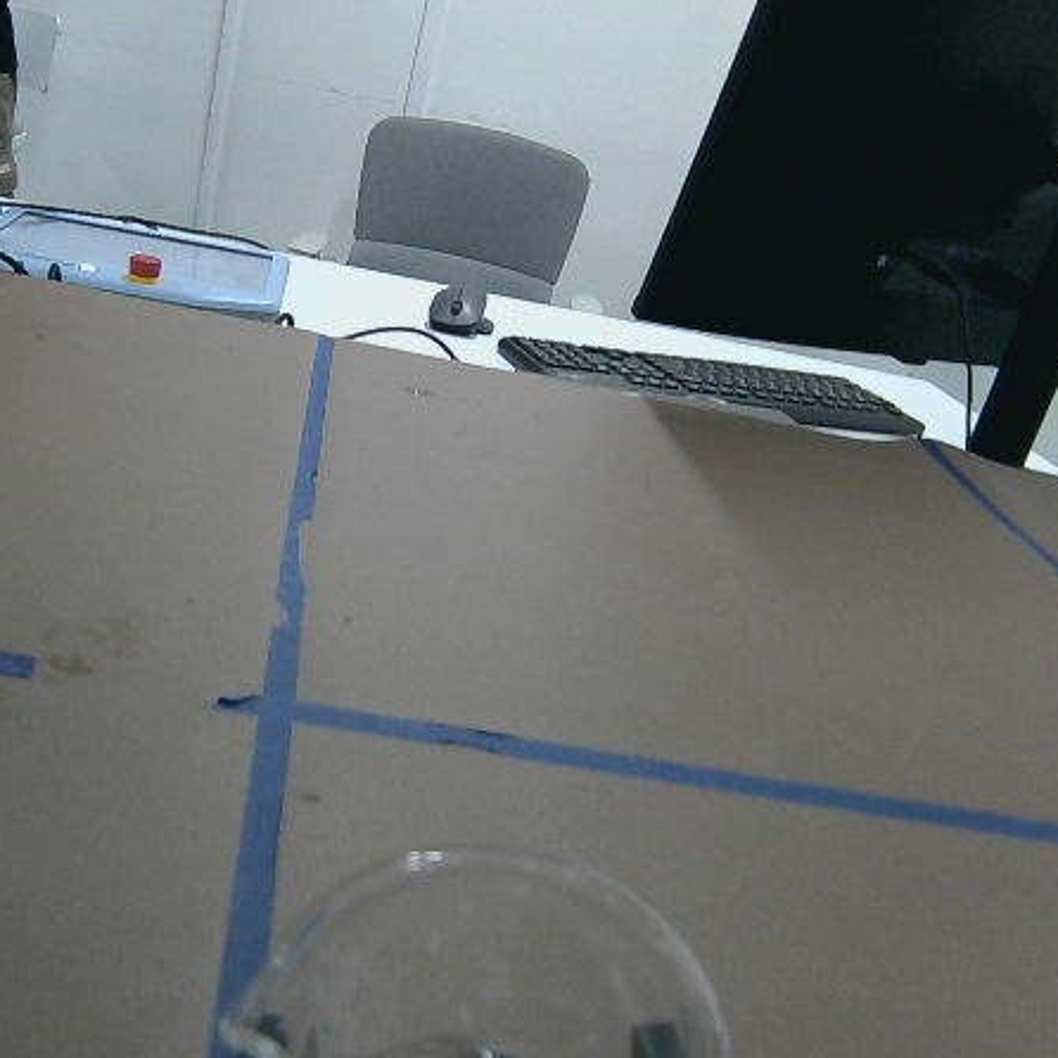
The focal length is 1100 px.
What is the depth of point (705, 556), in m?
0.497
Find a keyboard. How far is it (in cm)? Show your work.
Position in the image: (705, 385)
Opposite edges: (504, 356), (904, 413)
Span in the image = sqrt((904 - 504)^2 + (413 - 356)^2) = 404 px
True span ≈ 43.6 cm
Depth = focal length * true span / span in the image = 1100 * 43.6 / 404 = 118.7 cm
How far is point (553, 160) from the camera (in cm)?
206.6
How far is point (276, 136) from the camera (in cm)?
248.2
